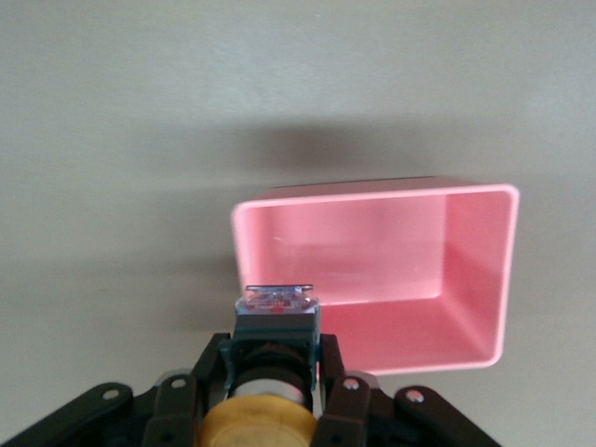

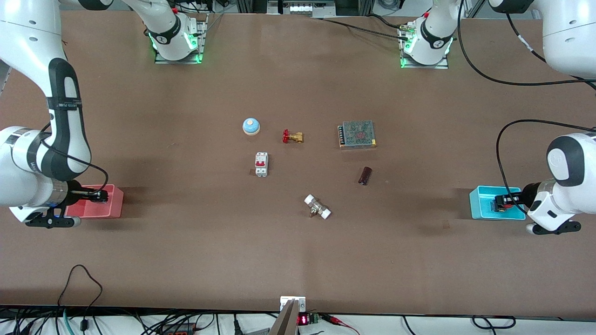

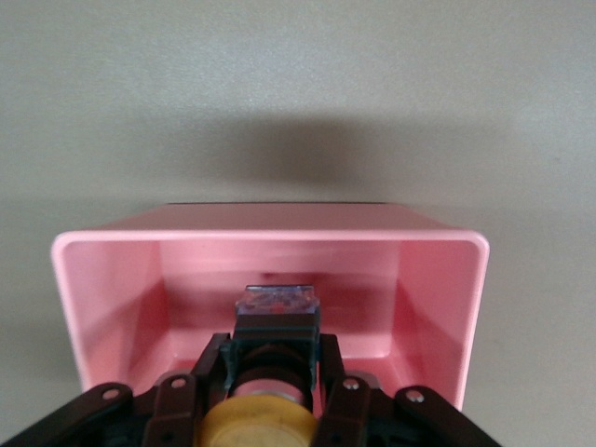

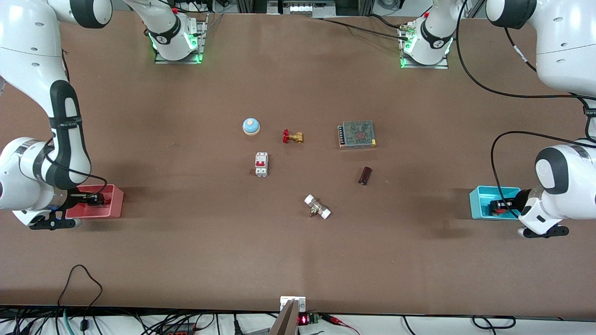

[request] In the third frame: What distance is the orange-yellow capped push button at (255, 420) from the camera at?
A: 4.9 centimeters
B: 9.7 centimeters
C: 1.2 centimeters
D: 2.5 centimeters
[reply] B
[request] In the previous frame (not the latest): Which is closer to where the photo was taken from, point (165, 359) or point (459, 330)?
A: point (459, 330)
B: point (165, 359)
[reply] A
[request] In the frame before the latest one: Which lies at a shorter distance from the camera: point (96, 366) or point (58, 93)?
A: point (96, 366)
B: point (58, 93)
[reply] A
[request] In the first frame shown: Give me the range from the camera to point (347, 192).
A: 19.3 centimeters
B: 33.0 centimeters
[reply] A
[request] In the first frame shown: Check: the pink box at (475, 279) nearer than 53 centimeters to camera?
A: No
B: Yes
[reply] B
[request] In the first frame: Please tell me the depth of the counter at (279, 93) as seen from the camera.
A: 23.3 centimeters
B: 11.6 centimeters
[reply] A
